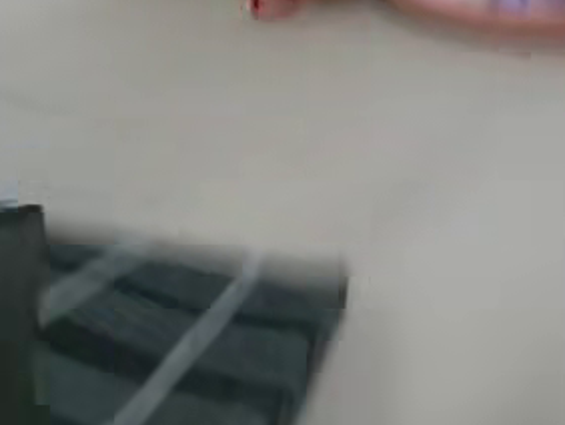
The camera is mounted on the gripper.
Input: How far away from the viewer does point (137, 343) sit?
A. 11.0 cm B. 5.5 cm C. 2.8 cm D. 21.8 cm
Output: D
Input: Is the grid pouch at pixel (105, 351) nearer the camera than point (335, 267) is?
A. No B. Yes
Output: B
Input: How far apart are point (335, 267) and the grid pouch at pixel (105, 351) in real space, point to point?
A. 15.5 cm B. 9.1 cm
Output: B
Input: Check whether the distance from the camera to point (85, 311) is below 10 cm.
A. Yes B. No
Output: B
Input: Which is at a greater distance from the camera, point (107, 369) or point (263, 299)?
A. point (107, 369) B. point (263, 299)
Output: B
